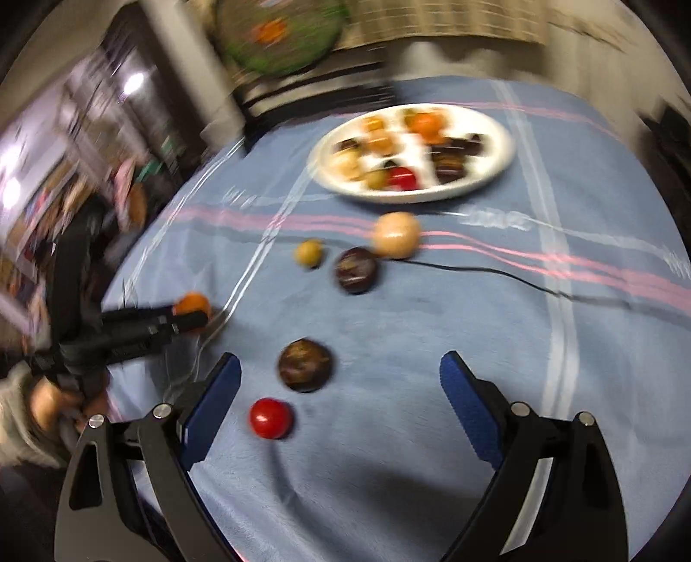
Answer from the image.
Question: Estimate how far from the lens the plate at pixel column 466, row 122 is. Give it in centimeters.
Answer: It's 30.2 centimeters away.

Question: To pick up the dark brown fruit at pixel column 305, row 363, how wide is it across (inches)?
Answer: I'd say 1.6 inches.

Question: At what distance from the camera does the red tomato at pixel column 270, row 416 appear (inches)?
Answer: 6.5 inches from the camera.

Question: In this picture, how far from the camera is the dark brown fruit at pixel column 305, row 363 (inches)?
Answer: Its depth is about 7.2 inches.

